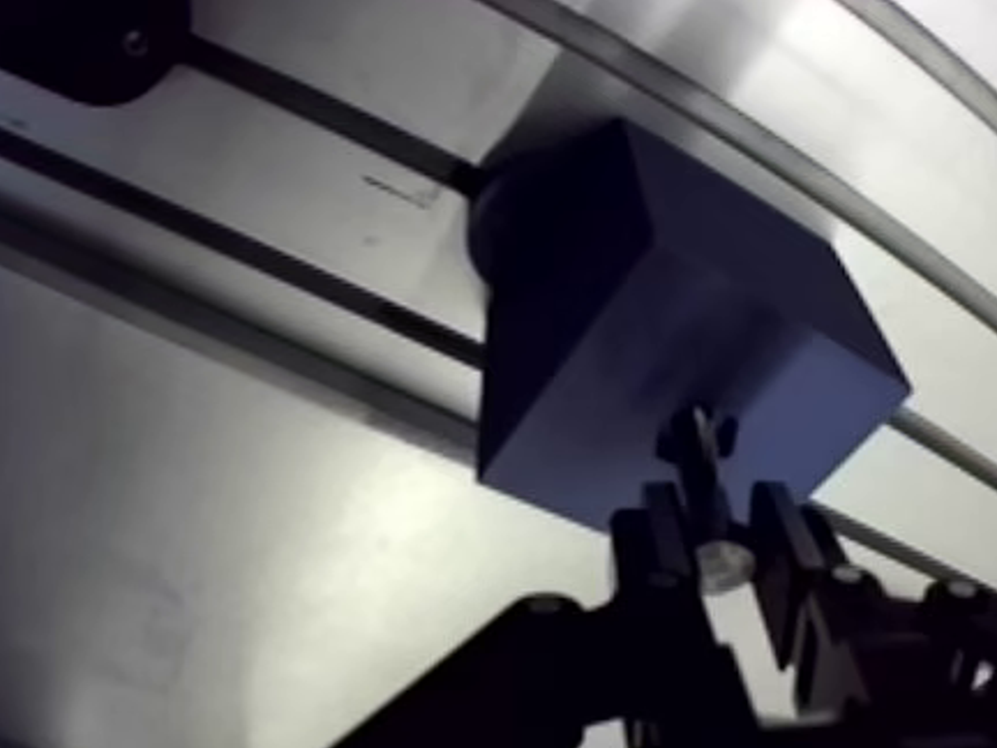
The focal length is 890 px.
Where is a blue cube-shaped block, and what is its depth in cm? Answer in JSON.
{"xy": [675, 303], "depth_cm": 17.5}
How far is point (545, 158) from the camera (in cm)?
22.5
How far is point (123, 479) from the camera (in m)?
0.281
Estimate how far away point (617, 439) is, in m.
0.196
